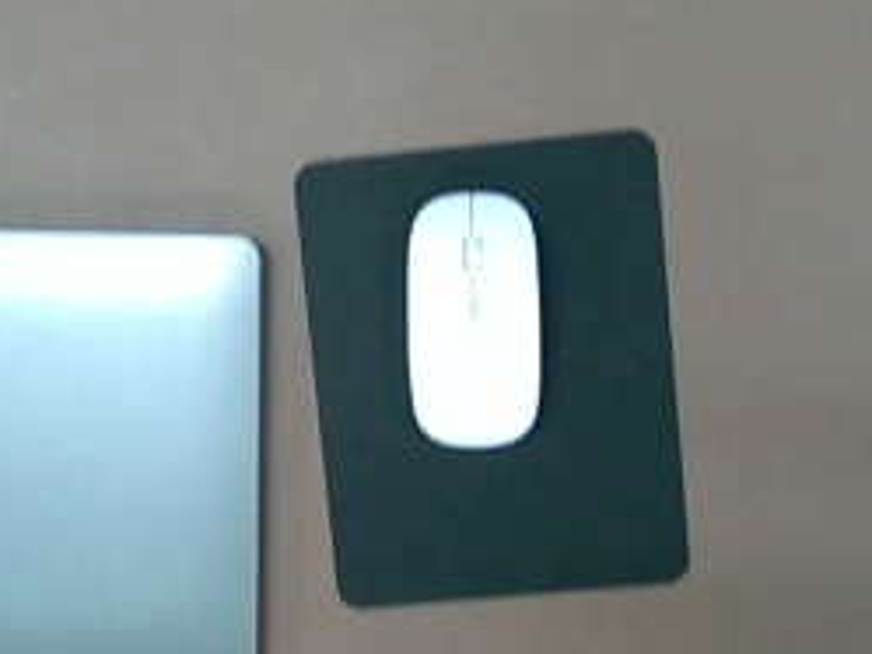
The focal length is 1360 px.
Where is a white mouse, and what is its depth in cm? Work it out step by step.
Location: (474, 246)
Opposite edges: (474, 194), (474, 449)
Size in the image = 449 − 194 = 255 px
Physical size ≈ 11.3 cm
Depth = focal length × physical size / size in the image = 1360 × 11.3 / 255 = 60.3 cm
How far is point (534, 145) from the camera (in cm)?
60.9
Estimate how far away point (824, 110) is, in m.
0.604
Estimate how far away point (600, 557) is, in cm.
62.8
